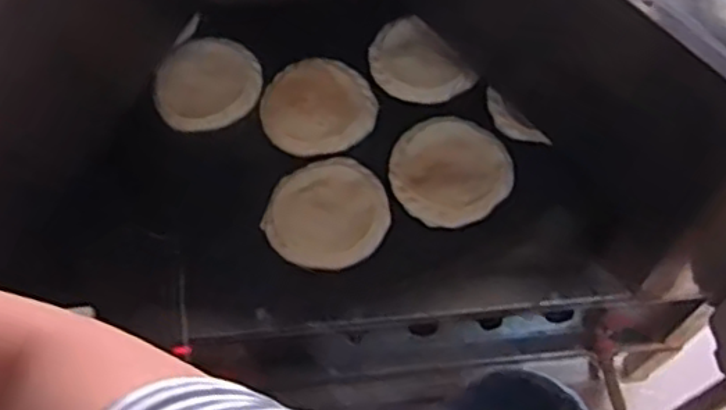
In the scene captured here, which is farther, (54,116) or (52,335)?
(54,116)

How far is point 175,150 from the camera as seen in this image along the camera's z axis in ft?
3.183

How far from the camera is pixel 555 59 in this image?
3.029 feet

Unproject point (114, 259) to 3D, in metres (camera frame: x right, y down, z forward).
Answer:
(-0.297, 0.065, 0.957)

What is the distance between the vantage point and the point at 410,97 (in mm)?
978

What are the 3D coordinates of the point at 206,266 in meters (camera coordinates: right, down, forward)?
(-0.189, 0.073, 0.963)

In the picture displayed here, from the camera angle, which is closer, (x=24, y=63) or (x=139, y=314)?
(x=24, y=63)

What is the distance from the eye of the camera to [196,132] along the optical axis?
97.2cm

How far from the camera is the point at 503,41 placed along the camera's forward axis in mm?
965

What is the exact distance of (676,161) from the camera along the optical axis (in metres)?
0.793

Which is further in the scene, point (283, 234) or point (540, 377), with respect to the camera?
point (540, 377)

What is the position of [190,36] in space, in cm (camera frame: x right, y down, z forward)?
(-22.3, -21.8, 103.8)

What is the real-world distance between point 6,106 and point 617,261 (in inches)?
25.99

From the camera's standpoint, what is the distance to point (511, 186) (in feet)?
2.972

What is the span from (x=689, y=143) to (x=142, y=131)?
24.16 inches

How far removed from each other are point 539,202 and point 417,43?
0.818 ft

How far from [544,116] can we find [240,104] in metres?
0.368

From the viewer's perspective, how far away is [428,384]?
1.340 metres

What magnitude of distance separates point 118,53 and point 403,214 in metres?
0.366

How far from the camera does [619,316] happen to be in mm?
1126

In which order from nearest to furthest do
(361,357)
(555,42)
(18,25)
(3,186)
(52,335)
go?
(52,335) → (18,25) → (3,186) → (555,42) → (361,357)

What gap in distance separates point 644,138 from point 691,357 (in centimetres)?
66.4

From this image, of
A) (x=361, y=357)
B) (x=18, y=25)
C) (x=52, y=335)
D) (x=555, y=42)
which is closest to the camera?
(x=52, y=335)
